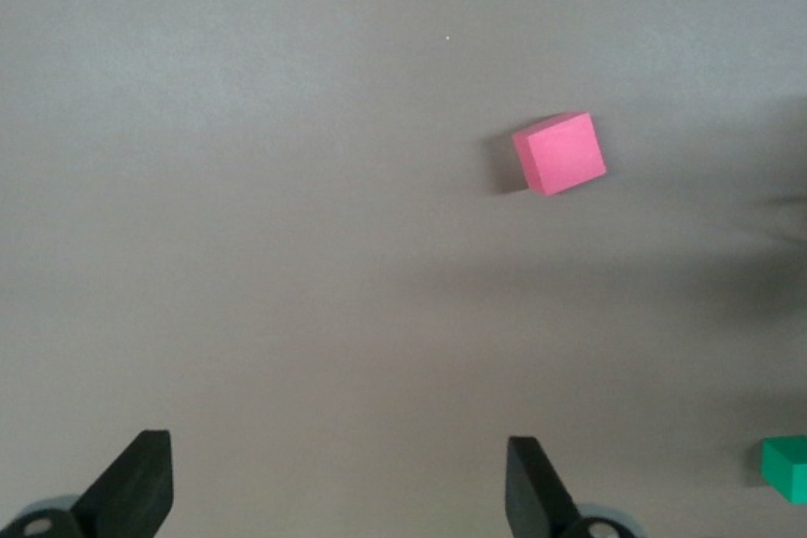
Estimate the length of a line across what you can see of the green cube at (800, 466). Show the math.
Physical span ≈ 7.1 cm
Endpoints: (800, 437), (800, 503)
Span in the image = 503 − 437 = 66 px
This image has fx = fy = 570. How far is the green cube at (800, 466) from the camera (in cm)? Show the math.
Distance = focal length × physical span ÷ span in the image = 570 × 7.1 ÷ 66 = 61.3 cm
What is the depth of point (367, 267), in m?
0.612
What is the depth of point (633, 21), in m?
0.551
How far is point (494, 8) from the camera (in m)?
0.550
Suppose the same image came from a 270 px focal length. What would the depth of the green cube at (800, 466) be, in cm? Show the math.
Distance = focal length × physical span ÷ span in the image = 270 × 7.1 ÷ 66 = 29.0 cm
